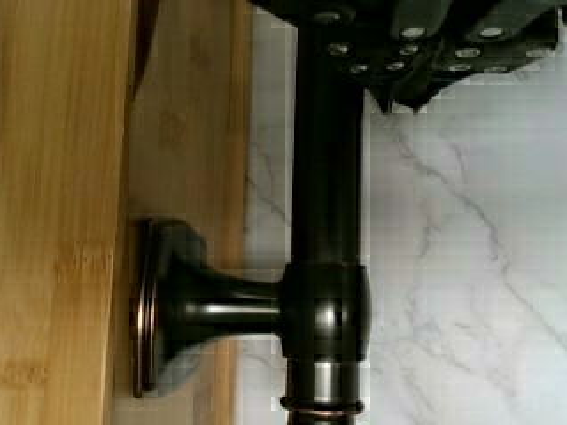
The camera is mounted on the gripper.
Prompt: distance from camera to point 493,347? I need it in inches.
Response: 8.4 in

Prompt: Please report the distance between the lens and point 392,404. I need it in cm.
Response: 21.7 cm

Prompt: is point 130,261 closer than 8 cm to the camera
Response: no

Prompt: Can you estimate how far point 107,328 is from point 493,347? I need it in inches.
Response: 6.2 in

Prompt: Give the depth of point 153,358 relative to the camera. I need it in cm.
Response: 13.2 cm

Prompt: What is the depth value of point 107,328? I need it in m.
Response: 0.117 m

